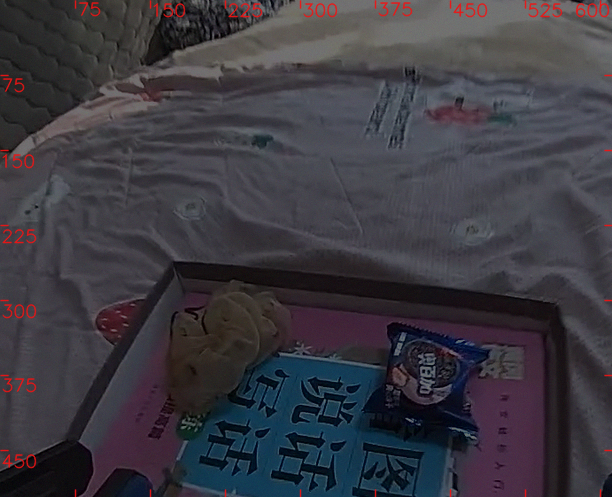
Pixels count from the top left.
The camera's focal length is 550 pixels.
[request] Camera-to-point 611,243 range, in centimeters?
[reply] approximately 42.1 centimetres
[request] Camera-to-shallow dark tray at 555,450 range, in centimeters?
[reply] approximately 28.1 centimetres
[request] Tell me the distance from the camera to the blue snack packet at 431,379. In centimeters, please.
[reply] approximately 32.1 centimetres
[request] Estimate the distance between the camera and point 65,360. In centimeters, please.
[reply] approximately 40.9 centimetres
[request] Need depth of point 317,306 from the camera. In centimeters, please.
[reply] approximately 41.7 centimetres
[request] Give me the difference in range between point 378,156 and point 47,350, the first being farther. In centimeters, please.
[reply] approximately 15.9 centimetres
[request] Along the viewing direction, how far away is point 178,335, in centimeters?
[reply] approximately 35.5 centimetres
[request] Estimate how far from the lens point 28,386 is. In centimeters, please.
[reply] approximately 39.0 centimetres
